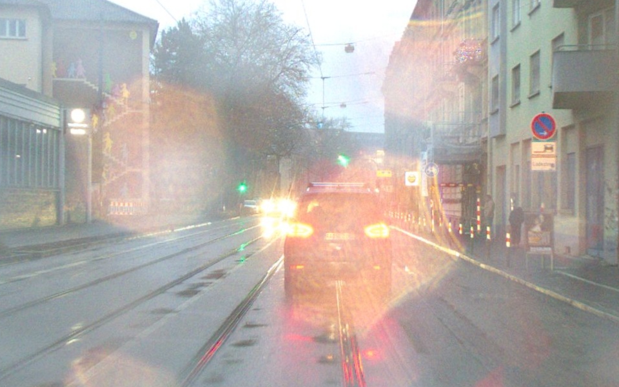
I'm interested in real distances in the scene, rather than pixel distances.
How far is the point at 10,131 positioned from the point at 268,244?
29.2 m

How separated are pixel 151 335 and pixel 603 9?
64.5 feet

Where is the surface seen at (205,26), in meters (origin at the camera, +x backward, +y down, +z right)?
(-78.29, -11.93, -7.76)

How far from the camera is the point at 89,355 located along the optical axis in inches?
409

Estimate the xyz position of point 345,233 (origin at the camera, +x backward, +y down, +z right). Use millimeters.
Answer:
(-16694, 603, 592)

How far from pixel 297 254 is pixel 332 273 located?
63cm

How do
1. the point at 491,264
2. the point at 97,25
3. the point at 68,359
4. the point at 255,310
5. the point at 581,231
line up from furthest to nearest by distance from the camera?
the point at 97,25
the point at 581,231
the point at 491,264
the point at 255,310
the point at 68,359

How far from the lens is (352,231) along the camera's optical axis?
1672 cm

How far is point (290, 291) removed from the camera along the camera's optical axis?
54.7 ft

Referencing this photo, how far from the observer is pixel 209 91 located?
72.5 metres

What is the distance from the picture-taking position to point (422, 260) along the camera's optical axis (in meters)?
16.7

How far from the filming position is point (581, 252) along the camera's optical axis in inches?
1118

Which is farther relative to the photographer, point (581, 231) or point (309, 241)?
point (581, 231)

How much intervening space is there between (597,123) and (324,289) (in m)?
13.5

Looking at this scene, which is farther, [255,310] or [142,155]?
[142,155]

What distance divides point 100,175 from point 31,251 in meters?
31.7

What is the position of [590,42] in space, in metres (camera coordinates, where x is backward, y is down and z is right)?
(-24.40, -3.39, 6.65)

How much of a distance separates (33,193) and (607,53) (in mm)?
29651

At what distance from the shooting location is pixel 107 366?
9690mm

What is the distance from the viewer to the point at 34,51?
237 ft

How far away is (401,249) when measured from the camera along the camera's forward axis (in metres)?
16.7

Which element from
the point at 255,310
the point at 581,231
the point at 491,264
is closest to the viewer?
the point at 255,310
